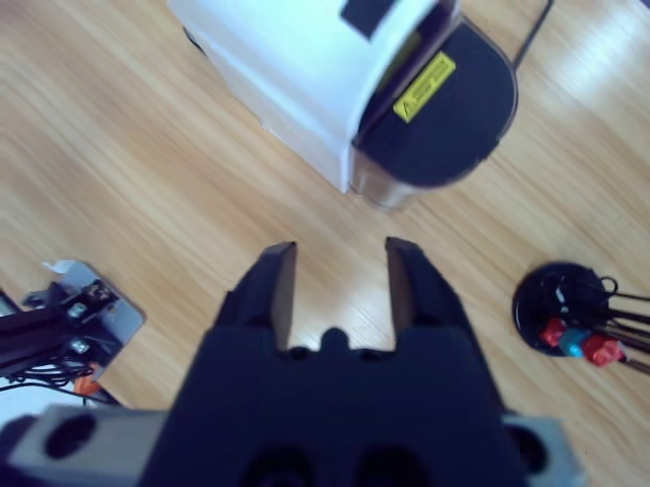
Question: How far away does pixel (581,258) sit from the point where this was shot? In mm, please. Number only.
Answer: 348

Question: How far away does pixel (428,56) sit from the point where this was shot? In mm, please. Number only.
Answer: 179

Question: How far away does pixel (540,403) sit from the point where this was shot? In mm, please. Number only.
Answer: 358

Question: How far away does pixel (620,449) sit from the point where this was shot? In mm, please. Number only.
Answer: 358

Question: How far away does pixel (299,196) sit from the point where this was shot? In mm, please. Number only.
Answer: 354

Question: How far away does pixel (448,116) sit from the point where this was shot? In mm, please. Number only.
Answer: 184

